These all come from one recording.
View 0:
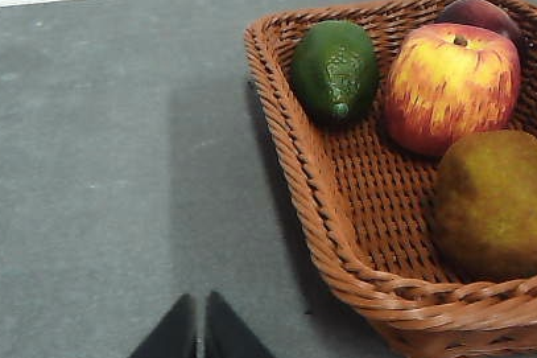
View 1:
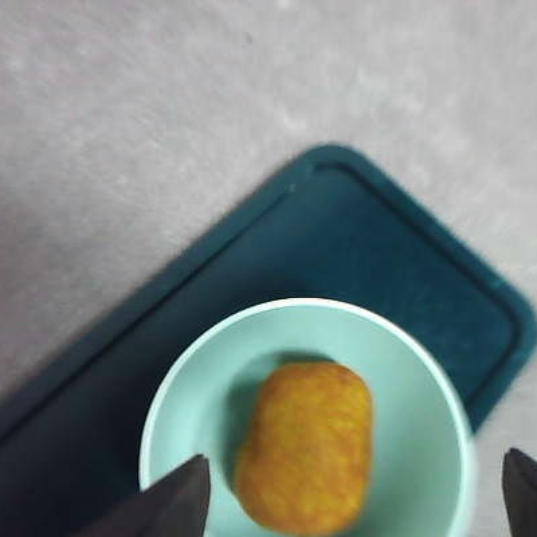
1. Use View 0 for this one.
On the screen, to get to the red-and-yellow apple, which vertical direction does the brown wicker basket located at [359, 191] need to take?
Up
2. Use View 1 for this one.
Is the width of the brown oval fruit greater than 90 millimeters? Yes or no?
No
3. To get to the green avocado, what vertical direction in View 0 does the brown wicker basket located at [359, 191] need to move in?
Up
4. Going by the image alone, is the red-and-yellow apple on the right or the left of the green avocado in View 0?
Right
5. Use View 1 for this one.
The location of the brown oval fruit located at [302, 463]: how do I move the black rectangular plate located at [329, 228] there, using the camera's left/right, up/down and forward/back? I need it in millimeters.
Left by 6 millimeters; down by 105 millimeters; back by 88 millimeters
